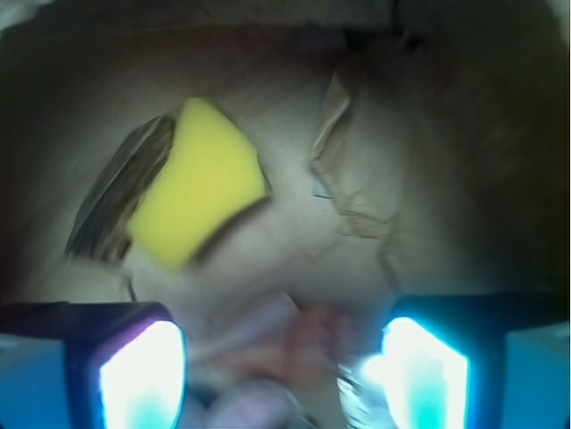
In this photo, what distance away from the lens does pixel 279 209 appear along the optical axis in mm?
130

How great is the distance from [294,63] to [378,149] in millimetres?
53

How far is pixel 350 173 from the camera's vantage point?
13.1 cm

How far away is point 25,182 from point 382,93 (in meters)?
0.159

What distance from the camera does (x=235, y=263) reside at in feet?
0.427

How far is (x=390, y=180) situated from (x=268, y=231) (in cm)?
6.0

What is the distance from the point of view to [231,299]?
0.130 metres

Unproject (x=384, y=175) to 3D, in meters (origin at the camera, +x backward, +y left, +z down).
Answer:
(-0.131, -0.051, -0.019)

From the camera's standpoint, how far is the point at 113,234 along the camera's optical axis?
0.126 meters

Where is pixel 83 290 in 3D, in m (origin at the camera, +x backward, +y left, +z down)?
(-0.130, 0.086, 0.032)

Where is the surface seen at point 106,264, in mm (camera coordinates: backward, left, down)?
(-129, 74, 20)

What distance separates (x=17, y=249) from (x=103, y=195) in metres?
0.052

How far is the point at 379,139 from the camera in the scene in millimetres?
130

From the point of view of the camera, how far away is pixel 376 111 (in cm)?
12.8

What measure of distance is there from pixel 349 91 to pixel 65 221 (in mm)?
139

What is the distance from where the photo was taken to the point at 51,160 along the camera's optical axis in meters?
0.120

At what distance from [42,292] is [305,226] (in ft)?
0.412

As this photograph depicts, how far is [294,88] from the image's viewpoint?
0.131 meters
